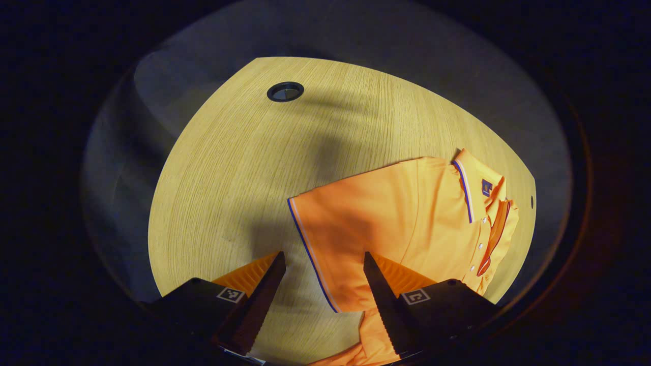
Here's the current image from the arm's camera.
Q1. Need the closer of point column 387, row 245 and point column 434, row 152 to the camera.
A1. It looks like point column 387, row 245 is nearer.

Q2. Is the black round grommet at column 285, row 91 less than 42 centimeters away from where the picture was taken?
A2. Yep

Q3. Estimate how far from the lens point column 326, row 140 is. Use centimetres.
A3. 18.1 centimeters or so.

Q4. Depth to point column 224, row 133, please. Use centimetres.
A4. It's roughly 17.4 centimeters from the lens.

Q5. Check whether point column 447, row 121 lies at a greater depth than point column 294, row 214.
A5. Yep

Q6. Say the depth of point column 298, row 274. Use centimetres.
A6. Its depth is about 14.0 centimeters.

Q7. Distance of point column 294, row 214 relative to point column 298, row 274? Use centimetres.
A7. Roughly 7.1 centimeters.

